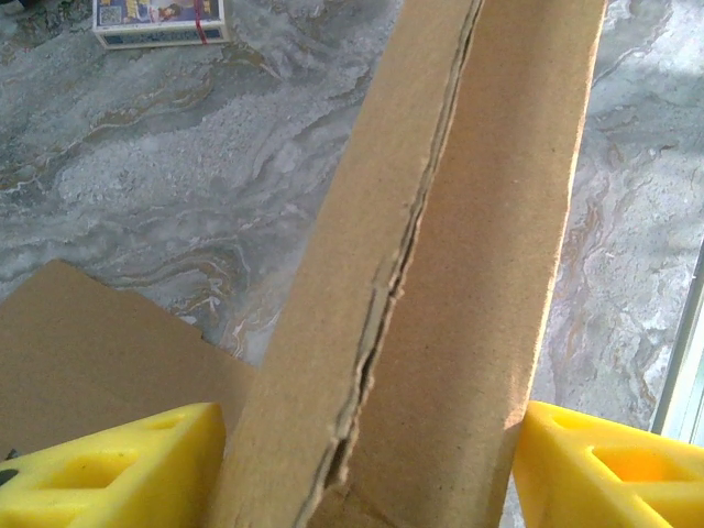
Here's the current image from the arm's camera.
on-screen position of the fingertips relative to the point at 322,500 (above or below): above
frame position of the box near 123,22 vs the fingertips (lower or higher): higher
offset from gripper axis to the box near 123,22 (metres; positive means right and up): [-0.163, 0.095]
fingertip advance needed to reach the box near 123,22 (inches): 10.3
